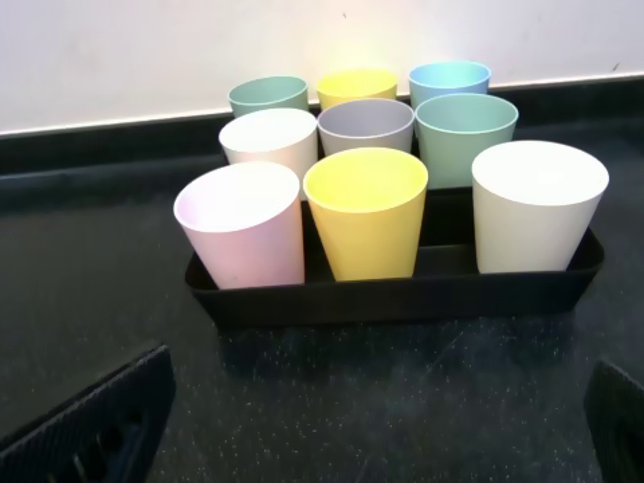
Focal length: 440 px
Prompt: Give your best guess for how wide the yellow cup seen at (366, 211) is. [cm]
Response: 6.6 cm

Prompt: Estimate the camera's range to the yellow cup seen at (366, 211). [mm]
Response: 237 mm

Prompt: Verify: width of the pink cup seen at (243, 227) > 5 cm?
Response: yes

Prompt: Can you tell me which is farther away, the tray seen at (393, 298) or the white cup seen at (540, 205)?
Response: the tray

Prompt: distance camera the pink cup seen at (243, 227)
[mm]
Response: 234 mm

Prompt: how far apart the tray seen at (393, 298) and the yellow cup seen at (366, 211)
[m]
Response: 0.064 m

